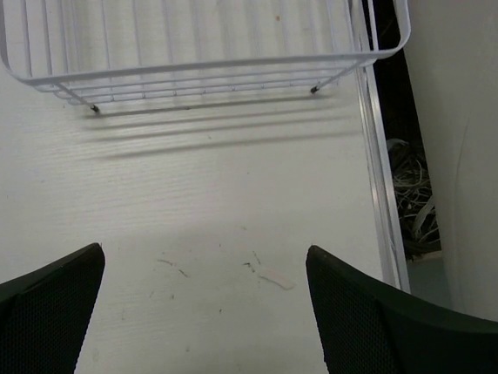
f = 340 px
Figure out whether the dish rack at (92,52) lies left or right of the hand. Format: JSON
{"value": "left"}

How deep is the dish rack at (92,52) relative to the fingertips, in the gripper's pointing direction (inches)? Round it. Format: JSON
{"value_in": 11}

